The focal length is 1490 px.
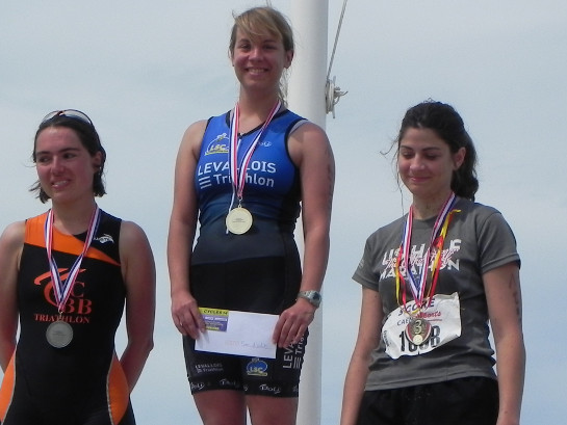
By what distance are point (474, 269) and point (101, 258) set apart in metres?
1.39

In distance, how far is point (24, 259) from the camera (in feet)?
17.8

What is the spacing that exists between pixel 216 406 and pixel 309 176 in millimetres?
887

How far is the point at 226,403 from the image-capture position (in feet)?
17.3

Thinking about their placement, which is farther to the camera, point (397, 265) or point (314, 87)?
point (314, 87)

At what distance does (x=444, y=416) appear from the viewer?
15.5 ft

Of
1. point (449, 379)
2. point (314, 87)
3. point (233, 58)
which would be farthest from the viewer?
point (314, 87)

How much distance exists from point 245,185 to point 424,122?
69cm

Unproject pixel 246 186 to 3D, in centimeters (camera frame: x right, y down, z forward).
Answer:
(-13, -9, 531)

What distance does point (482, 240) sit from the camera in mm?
4880

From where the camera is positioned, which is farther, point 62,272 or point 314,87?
point 314,87

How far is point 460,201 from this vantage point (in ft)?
16.7

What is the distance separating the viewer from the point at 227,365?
17.3ft

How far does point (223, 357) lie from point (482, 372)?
993 mm

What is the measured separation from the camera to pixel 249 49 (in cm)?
554

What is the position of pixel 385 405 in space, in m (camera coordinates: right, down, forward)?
(0.33, 0.63, 4.85)

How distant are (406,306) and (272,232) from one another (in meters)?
0.63

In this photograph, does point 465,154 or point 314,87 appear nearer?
point 465,154

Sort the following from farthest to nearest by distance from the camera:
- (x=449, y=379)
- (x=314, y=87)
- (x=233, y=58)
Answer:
(x=314, y=87) > (x=233, y=58) > (x=449, y=379)

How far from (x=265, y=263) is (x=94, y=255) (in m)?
0.64

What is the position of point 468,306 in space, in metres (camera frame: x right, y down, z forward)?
(0.60, 0.30, 4.85)

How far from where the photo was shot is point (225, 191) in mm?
5376

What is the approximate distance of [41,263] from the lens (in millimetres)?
5399
